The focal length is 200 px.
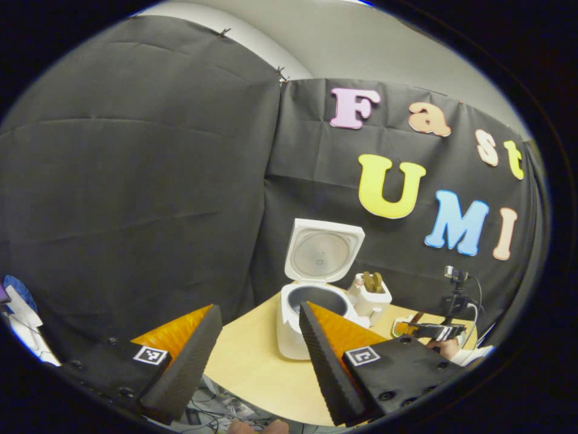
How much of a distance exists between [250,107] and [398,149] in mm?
850

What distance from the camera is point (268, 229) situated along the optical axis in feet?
3.935

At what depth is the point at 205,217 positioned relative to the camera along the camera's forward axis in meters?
0.822

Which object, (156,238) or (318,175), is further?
(318,175)

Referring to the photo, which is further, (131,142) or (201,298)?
(201,298)

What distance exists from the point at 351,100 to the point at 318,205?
0.778 m

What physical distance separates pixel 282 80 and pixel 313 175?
924 millimetres

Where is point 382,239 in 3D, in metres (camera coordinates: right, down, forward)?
(0.497, 0.131, 0.931)

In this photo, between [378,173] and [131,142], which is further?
[378,173]

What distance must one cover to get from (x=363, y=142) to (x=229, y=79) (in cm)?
81.1

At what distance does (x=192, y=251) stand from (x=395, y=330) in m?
1.000

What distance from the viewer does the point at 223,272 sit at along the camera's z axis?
987 millimetres

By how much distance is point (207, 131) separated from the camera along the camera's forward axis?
72.1 centimetres

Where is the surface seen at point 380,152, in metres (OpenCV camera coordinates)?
(0.500, -0.389, 0.900)

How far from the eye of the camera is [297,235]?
24.90 inches

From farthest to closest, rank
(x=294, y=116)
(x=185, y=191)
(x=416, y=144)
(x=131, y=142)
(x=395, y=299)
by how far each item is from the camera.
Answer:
1. (x=294, y=116)
2. (x=395, y=299)
3. (x=416, y=144)
4. (x=185, y=191)
5. (x=131, y=142)

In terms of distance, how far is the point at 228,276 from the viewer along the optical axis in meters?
1.027

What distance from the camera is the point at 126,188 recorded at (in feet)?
1.554

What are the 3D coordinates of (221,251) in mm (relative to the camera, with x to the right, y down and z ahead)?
(-352, 207, 947)

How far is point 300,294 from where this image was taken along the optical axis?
0.675m

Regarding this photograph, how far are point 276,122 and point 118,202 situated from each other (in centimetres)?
107.2

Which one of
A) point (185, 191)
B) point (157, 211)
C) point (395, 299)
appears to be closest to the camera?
point (157, 211)

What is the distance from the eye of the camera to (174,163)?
0.624m
